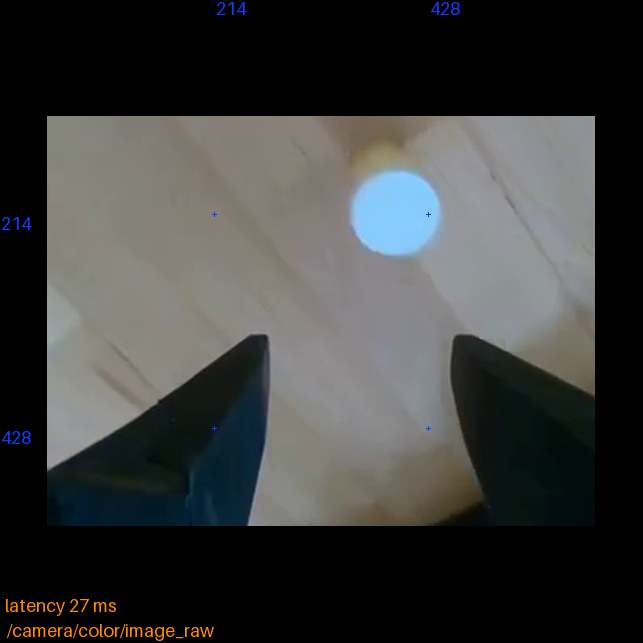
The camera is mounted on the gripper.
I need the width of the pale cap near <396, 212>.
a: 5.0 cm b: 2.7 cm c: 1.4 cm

b

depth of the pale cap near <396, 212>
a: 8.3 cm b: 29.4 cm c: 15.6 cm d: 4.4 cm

c

